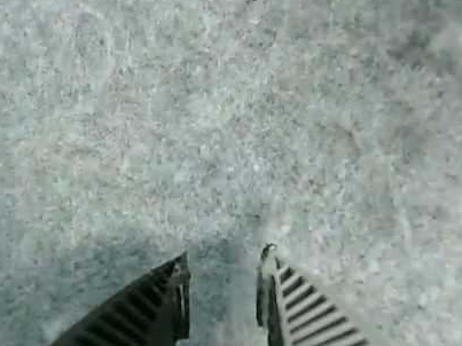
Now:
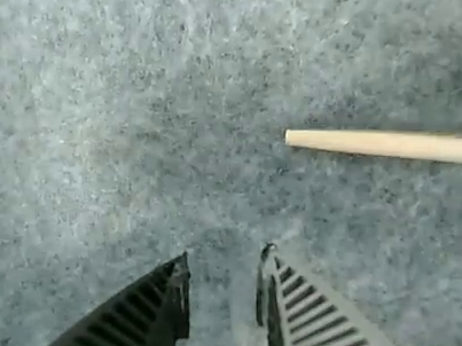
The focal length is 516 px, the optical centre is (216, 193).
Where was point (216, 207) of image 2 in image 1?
[154, 214]
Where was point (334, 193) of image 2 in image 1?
[264, 188]
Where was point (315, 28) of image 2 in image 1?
[229, 29]
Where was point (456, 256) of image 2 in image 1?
[384, 236]
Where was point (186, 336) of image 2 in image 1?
on the gripper
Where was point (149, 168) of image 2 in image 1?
[87, 183]
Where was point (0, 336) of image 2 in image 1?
out of view
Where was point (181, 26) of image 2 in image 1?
[102, 41]
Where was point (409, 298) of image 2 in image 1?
[345, 281]
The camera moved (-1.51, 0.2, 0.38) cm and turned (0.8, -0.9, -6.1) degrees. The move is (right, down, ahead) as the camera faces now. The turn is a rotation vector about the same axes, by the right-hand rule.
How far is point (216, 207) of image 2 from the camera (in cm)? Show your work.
In image 1: (154, 214)
Lens distortion: small
Corrected for the turn = (154, 214) rotated by (-0.8, 0.9, 6.1) degrees = (160, 215)
Shift in x = 160 - 216 = -56 px
Pixels from centre = 160 - 216 = -56 px
Depth = (focal length · move right - pixels from centre · move ahead) / shift = (516 · (-1.51) - (-56) · 0.38) / (-56) = (-779.16 - (-21.28)) / (-56) = -757.88 / (-56) = 13.5 cm
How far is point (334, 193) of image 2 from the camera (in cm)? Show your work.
In image 1: (264, 188)
Lens distortion: small
Corrected for the turn = (264, 188) rotated by (-0.8, 0.9, 6.1) degrees = (272, 201)
Shift in x = 272 - 334 = -62 px
Pixels from centre = 272 - 216 = 56 px
Depth = (focal length · move right - pixels from centre · move ahead) / shift = (516 · (-1.51) - 56 · 0.38) / (-62) = (-779.16 - 21.28) / (-62) = -800.44 / (-62) = 12.9 cm
